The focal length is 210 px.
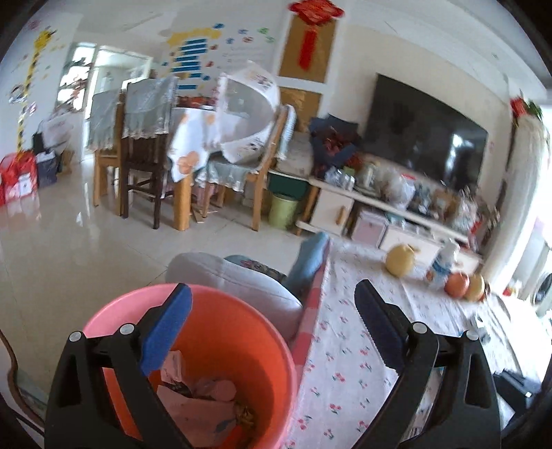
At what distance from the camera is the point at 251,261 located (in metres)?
0.735

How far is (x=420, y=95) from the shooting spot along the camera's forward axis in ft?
3.850

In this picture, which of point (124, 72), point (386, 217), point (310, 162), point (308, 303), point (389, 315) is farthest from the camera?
point (124, 72)

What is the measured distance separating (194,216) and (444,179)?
6.923 feet

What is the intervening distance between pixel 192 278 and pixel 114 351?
11.97 inches

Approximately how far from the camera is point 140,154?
1.091m

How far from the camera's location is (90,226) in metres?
1.071

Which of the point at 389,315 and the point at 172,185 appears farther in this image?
the point at 172,185

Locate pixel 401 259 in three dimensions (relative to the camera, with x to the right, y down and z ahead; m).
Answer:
(0.308, 0.081, 0.437)

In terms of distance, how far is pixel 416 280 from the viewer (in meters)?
0.452

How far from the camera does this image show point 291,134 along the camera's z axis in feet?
5.084

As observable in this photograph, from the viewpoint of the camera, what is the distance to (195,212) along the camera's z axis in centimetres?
157.6

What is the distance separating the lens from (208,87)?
5.622 feet

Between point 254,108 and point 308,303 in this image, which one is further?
point 254,108

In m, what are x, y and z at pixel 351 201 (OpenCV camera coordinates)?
(0.554, -0.165, 1.408)

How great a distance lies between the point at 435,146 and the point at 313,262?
1.702 m

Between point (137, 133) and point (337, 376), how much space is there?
1.328 meters

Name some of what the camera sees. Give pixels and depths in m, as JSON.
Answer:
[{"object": "pink bin", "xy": [220, 331], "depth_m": 0.229}, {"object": "TV stand", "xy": [396, 207], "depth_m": 1.342}]
